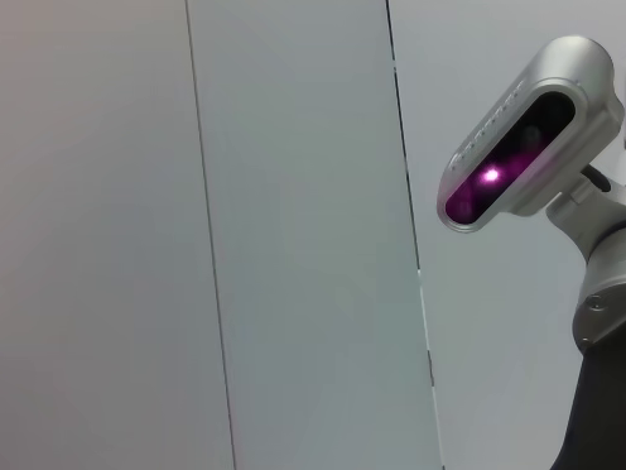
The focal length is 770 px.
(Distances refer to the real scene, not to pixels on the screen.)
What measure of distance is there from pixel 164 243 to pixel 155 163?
0.218 ft

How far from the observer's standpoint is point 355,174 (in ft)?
2.93

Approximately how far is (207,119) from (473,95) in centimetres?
38.4

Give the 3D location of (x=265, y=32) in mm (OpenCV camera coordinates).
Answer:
(-48, -205, 781)

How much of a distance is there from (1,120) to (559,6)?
634 millimetres

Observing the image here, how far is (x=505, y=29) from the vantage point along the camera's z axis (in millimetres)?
916

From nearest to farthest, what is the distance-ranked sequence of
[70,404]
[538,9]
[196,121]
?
1. [70,404]
2. [196,121]
3. [538,9]

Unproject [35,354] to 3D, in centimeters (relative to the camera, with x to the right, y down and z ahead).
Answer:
(-18.9, 8.2, 52.1)

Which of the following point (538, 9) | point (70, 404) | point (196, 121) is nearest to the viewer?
point (70, 404)

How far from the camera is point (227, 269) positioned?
27.38 inches

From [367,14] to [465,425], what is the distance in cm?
52.5

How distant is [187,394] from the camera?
2.087 feet

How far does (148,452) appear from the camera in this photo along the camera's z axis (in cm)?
59.5

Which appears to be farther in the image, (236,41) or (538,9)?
(538,9)

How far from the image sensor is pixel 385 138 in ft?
3.15

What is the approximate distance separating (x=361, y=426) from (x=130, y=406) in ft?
1.11

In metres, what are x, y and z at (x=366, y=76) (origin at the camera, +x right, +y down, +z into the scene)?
(0.065, -0.192, 0.939)

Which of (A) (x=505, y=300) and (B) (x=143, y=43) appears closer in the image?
(B) (x=143, y=43)

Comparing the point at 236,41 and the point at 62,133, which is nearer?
the point at 62,133

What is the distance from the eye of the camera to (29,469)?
1.665 ft

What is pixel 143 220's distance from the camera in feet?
2.02

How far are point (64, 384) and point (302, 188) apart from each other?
34.9 cm

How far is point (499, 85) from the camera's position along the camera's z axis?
92.4cm
